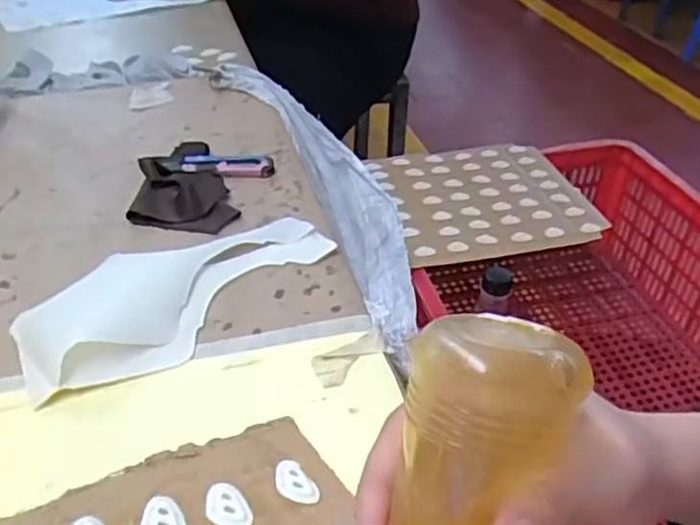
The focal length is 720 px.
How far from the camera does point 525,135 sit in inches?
100.84

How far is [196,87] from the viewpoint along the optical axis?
0.651m

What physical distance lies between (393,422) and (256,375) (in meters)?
0.166

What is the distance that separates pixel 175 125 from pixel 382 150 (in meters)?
1.455

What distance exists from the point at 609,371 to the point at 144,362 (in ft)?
2.282

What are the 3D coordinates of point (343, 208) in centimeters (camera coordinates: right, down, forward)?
(-0.6, -5.6, 73.6)

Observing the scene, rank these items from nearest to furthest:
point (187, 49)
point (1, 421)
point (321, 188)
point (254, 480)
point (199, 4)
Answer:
1. point (254, 480)
2. point (1, 421)
3. point (321, 188)
4. point (187, 49)
5. point (199, 4)

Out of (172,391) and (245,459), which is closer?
(245,459)

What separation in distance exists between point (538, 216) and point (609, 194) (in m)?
0.229

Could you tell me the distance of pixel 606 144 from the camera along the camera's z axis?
1.029 meters

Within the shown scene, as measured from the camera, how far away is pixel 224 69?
66.3 cm

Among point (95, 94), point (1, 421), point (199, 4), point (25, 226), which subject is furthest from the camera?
point (199, 4)

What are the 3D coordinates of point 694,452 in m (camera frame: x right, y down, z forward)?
(0.127, 0.070, 0.264)

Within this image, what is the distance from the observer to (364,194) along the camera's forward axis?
72.7cm

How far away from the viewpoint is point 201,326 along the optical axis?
410mm

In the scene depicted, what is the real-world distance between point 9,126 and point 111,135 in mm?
91

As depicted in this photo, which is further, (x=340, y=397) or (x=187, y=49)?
(x=187, y=49)

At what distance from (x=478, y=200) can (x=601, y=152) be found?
24.8 centimetres

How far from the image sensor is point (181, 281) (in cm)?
43.3

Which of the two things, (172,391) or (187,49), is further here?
(187,49)

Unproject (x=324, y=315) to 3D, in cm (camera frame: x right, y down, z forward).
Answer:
(-1.5, 3.1, 42.2)

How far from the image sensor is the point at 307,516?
1.010 feet

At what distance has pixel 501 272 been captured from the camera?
722mm
